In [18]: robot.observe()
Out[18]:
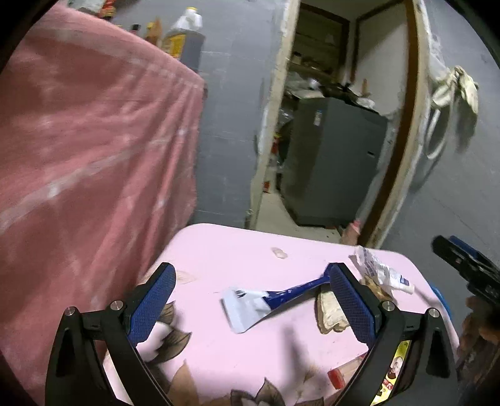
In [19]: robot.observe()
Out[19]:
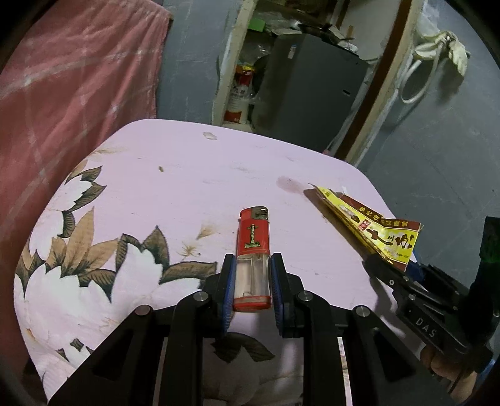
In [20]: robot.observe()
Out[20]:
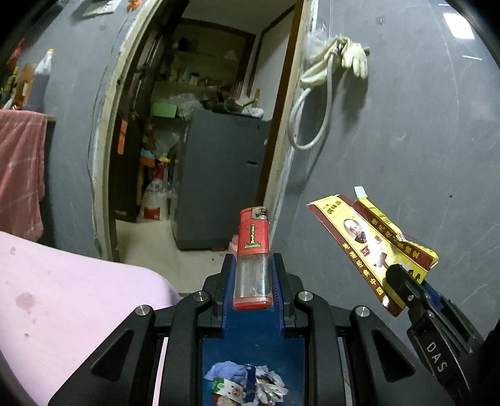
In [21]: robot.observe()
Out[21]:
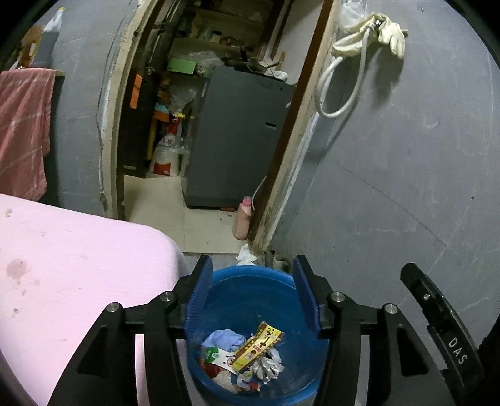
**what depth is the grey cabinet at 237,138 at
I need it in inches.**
The grey cabinet at 237,138 sits about 39.3 inches away.

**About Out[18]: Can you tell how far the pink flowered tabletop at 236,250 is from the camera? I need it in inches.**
10.0 inches or so.

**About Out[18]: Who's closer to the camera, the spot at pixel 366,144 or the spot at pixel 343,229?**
Looks like the spot at pixel 366,144.

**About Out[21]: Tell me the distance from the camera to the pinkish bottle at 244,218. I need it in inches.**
The depth is 38.9 inches.

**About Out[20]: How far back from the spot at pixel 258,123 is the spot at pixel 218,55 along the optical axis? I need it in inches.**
16.9 inches behind.

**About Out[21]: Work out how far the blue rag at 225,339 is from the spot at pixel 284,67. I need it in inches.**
It comes to 64.1 inches.

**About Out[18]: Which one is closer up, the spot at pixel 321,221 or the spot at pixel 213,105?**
The spot at pixel 213,105 sits closer.

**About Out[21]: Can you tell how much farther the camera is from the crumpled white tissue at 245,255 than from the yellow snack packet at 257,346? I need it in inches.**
Roughly 22.2 inches.

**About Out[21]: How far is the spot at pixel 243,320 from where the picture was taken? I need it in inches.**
Maybe 17.0 inches.

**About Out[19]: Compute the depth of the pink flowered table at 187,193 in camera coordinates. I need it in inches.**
Roughly 6.7 inches from the viewpoint.

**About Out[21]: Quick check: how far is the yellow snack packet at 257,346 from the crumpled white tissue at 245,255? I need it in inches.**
Somewhere around 22.5 inches.

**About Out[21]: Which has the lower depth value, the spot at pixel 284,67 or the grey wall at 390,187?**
The grey wall at 390,187 is in front.

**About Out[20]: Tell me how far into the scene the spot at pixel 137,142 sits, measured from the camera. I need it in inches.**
Somewhere near 45.8 inches.

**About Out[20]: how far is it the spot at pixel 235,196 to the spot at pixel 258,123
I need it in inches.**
Roughly 18.2 inches.

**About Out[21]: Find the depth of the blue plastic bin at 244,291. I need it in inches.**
Looks like 15.0 inches.

